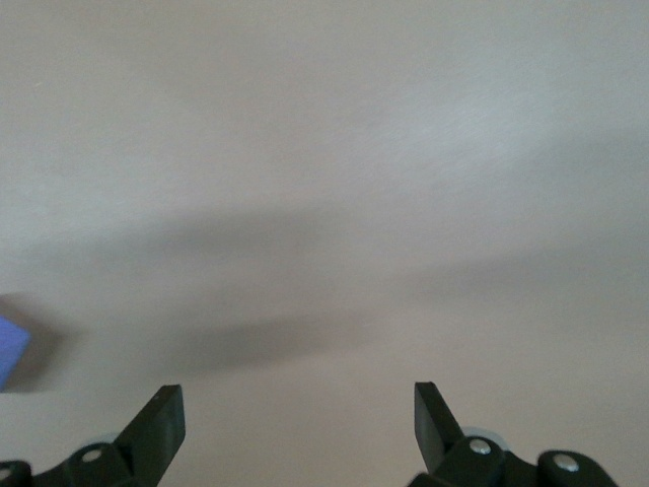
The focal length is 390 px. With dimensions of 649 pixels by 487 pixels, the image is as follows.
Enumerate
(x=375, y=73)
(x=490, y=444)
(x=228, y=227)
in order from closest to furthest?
(x=490, y=444)
(x=375, y=73)
(x=228, y=227)

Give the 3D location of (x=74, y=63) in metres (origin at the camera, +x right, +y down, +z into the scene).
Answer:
(-0.186, -0.134, 0.286)

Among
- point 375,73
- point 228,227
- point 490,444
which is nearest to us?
point 490,444

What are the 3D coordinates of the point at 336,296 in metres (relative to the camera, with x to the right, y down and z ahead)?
(0.007, 0.041, 0.310)

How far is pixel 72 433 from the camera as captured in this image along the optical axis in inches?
13.25

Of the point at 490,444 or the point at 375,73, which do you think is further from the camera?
the point at 375,73

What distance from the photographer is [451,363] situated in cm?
31.7

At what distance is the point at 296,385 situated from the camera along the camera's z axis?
32.3 cm

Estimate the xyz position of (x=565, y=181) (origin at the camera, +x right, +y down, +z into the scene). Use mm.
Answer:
(178, -48, 291)

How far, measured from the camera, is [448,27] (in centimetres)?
27.6

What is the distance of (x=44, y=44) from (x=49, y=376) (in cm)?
26.4

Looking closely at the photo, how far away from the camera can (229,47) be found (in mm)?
281

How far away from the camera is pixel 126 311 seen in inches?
12.50

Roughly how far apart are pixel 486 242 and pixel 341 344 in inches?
5.46

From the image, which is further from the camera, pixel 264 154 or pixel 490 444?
pixel 264 154

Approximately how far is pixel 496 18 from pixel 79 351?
1.354 ft

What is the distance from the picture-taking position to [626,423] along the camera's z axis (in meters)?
0.321

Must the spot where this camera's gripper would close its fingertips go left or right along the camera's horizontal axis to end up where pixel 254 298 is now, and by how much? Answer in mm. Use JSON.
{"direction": "left", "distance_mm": 47}

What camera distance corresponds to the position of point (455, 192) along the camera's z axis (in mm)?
295

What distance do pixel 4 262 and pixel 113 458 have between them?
29.8 centimetres

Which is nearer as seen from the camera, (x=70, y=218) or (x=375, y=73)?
(x=375, y=73)

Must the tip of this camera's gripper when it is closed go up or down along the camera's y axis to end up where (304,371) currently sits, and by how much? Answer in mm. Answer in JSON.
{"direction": "down", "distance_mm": 44}

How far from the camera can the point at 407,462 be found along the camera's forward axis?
1.089 feet

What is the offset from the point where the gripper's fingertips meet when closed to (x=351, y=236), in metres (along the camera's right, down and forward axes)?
(0.030, -0.066, 0.138)

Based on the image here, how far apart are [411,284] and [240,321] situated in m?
0.139

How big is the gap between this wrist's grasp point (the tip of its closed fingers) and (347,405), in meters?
0.179

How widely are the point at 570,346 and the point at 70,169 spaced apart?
0.417 meters
